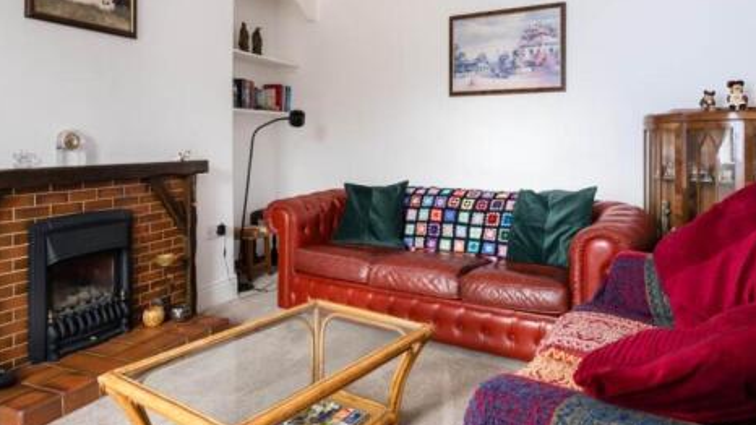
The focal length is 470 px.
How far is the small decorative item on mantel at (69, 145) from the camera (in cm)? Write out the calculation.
Edge pixels: (71, 129), (71, 166)
Real size ≈ 17.3 cm
Size in the image = 166 − 129 = 37 px
Depth = focal length × real size / size in the image = 470 × 17.3 / 37 = 219.8 cm
